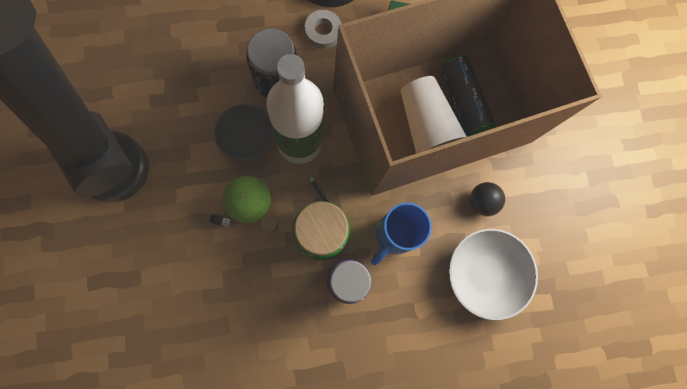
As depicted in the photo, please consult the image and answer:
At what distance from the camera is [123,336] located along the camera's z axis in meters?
0.778

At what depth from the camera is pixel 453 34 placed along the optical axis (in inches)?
31.38

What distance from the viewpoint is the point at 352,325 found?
31.46 inches

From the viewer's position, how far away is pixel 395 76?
0.874 meters

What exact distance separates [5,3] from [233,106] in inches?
18.44

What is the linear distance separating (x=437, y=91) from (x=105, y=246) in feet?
1.924

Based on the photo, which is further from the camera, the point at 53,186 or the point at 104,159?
the point at 53,186

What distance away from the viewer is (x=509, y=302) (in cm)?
80.0

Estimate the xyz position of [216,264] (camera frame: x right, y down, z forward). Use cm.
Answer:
(-20.4, 11.2, 80.4)

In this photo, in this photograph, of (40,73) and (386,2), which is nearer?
(40,73)

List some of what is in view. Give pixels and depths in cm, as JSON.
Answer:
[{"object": "bowl", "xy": [493, 274], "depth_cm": 82.2}, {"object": "ball", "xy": [487, 199], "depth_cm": 79.1}]

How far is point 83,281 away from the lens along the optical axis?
789 millimetres

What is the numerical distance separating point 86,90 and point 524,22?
0.723m

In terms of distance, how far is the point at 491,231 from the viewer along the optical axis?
0.797m

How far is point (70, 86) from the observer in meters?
0.548

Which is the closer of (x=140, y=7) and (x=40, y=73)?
(x=40, y=73)

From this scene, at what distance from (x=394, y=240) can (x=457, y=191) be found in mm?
139

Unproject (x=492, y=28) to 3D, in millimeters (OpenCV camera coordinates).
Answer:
(251, -278, 831)
